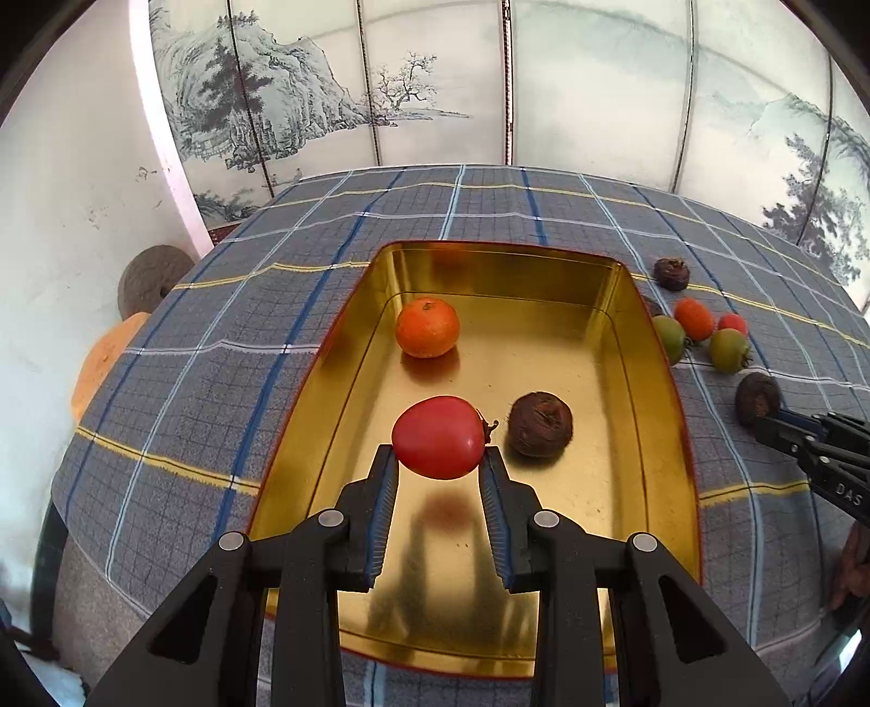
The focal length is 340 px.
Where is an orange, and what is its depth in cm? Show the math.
Position in the image: (426, 328)
Edge pixels: (395, 327), (460, 327)
Span in the image = 460 - 395 = 65 px
Physical span ≈ 4.0 cm
Distance = focal length · physical span / span in the image = 340 · 4.0 / 65 = 20.9 cm
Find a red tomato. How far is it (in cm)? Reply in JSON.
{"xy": [439, 437], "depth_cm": 10.3}
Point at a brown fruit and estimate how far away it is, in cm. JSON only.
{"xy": [540, 433], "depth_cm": 15.7}
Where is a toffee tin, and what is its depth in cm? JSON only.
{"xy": [654, 349], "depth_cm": 15.5}
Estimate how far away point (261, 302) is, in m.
0.279
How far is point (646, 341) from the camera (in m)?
0.166
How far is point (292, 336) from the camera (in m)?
0.246
